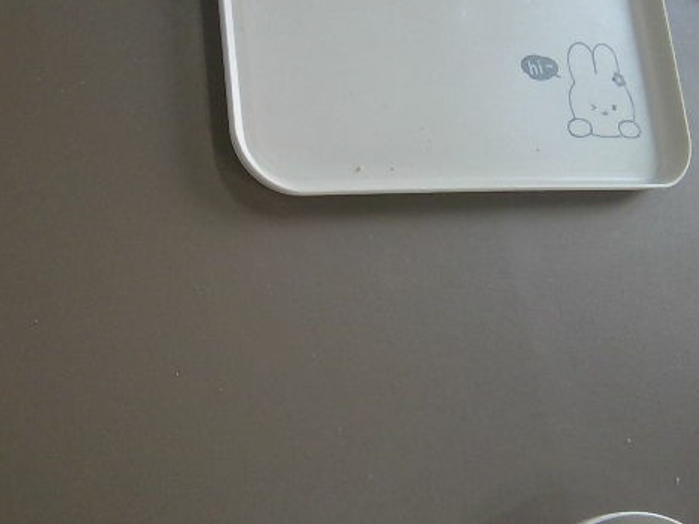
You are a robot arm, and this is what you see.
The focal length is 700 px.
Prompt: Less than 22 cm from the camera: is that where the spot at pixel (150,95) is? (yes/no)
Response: no

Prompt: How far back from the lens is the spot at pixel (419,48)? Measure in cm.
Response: 39.5 cm

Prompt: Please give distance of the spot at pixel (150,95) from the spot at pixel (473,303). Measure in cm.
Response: 20.1 cm

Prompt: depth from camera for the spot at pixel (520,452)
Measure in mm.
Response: 385 mm

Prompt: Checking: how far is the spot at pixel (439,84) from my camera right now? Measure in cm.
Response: 39.7 cm

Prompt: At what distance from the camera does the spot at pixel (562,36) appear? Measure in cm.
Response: 44.3 cm

